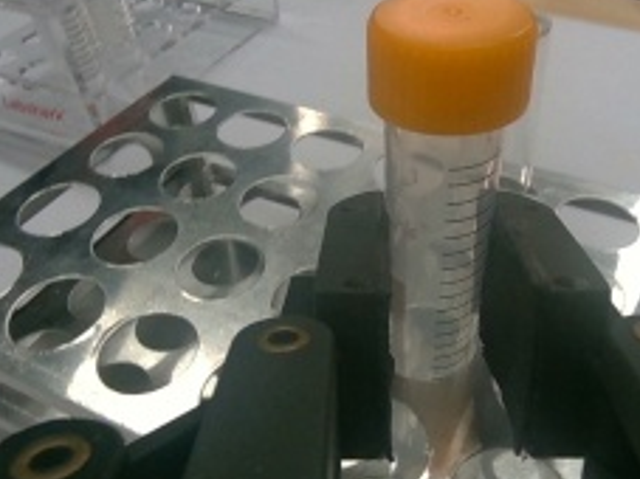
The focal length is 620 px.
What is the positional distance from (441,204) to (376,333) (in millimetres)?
19

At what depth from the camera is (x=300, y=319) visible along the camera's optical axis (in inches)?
2.99

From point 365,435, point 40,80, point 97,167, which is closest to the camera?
point 365,435

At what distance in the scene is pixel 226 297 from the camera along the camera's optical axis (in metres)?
0.13

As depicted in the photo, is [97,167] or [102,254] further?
[97,167]

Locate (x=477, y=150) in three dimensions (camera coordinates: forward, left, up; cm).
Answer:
(7.4, -2.0, 1.1)

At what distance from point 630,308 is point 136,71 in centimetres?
24.9

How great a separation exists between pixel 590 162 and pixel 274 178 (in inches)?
6.88

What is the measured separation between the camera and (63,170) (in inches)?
6.41

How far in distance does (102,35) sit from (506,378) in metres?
0.24

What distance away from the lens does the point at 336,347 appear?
78 mm

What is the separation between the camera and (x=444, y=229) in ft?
0.27

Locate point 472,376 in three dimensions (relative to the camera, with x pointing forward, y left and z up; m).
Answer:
(0.097, -0.025, -0.022)

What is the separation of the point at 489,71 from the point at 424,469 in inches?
2.16

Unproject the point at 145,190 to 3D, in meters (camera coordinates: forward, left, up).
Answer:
(0.154, 0.041, 0.012)

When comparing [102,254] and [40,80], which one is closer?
[102,254]

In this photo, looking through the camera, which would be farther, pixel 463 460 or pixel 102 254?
pixel 102 254

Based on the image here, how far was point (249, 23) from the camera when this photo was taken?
36.5 centimetres

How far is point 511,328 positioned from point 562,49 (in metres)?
0.30

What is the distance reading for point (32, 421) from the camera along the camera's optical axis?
15.0 centimetres

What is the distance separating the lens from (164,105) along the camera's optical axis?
18.6 centimetres

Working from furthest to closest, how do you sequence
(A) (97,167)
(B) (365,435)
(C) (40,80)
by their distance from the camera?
(C) (40,80) > (A) (97,167) > (B) (365,435)

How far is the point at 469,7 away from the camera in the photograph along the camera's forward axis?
71 millimetres
